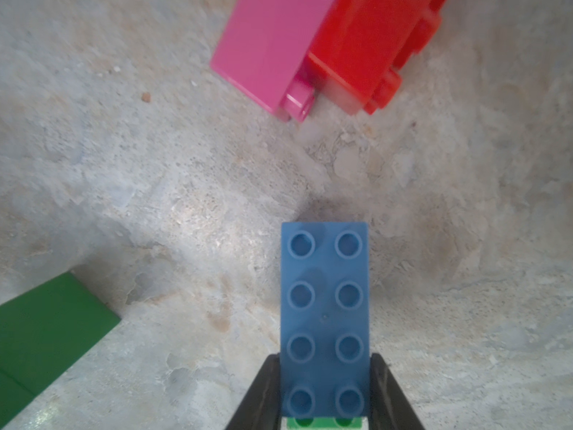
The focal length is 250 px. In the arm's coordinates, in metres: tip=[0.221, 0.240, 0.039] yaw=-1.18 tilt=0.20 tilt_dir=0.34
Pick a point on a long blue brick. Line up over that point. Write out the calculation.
Long blue brick: pixel (325, 296)
Where the gripper would land: (324, 363)
Offset right in the image: about 0.000 m
Offset up in the image: about 0.025 m
Image right, in the arm's axes = (cos(yaw), sin(yaw)) = (cos(-1.18), sin(-1.18)) = (0.381, -0.925)
Image up, in the arm's axes = (-sin(yaw), cos(yaw)) = (0.925, 0.381)
Move = offset right * image right + offset up * image up = 0.000 * (0.381, -0.925) + 0.025 * (0.925, 0.381) = (0.023, 0.010) m
Goal = tip + move = (0.221, 0.240) + (0.023, 0.010) = (0.244, 0.250) m
Length of the move = sqrt(0.023^2 + 0.010^2) = 0.025 m
Lined up already (within 0.02 m)? 0.025 >= 0.02, so no
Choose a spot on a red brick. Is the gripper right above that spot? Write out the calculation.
Red brick: pixel (365, 50)
Where the gripper would land: (324, 363)
Offset right in the image: about 0.011 m
Offset up in the image: about 0.097 m
Image right, in the arm's axes = (cos(yaw), sin(yaw)) = (cos(-1.18), sin(-1.18)) = (0.381, -0.925)
Image up, in the arm's axes = (-sin(yaw), cos(yaw)) = (0.925, 0.381)
Move = offset right * image right + offset up * image up = 0.011 * (0.381, -0.925) + 0.097 * (0.925, 0.381) = (0.094, 0.027) m
Goal = tip + move = (0.221, 0.240) + (0.094, 0.027) = (0.315, 0.267) m
Length of the move = sqrt(0.094^2 + 0.027^2) = 0.098 m
Lined up (within 0.02 m)? 0.098 >= 0.02, so no
